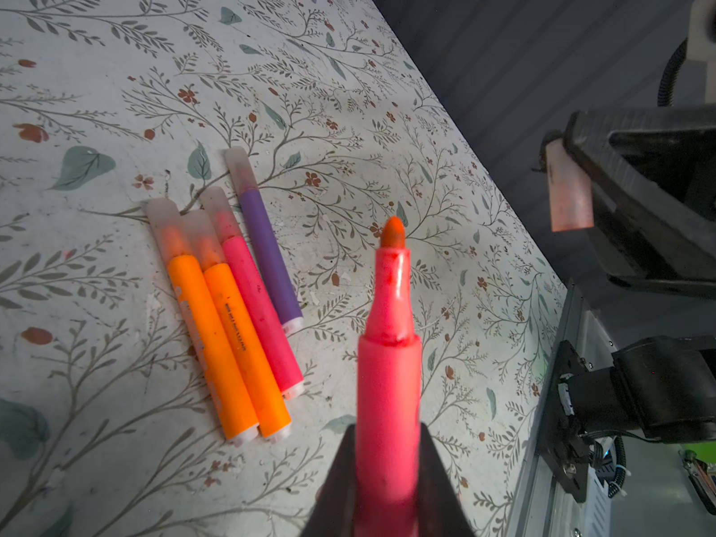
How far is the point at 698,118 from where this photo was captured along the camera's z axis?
10.4 cm

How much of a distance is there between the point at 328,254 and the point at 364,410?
7.49 inches

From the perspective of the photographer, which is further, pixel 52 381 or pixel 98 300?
pixel 98 300

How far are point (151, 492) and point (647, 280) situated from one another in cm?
24.1

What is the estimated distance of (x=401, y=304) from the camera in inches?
2.60

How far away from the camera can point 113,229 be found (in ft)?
0.57

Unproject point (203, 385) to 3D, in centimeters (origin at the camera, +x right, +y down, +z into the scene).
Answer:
(-7.9, 5.7, 16.5)

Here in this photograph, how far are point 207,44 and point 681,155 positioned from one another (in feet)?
1.13

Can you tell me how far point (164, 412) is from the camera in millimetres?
152

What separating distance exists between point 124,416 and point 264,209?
0.13m

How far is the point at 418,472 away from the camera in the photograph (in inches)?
2.71

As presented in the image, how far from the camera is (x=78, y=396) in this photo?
0.458 feet

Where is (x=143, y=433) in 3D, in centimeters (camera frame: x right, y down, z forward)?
(-9.5, 6.9, 14.5)

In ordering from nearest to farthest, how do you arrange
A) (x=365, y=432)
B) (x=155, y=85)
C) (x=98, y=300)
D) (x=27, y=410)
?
(x=365, y=432) < (x=27, y=410) < (x=98, y=300) < (x=155, y=85)

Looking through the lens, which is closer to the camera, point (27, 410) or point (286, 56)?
point (27, 410)

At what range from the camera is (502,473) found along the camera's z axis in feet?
0.82

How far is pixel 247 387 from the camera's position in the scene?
6.54 inches

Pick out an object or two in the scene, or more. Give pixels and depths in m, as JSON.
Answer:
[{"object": "uncapped pink pen", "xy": [389, 372], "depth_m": 0.064}]
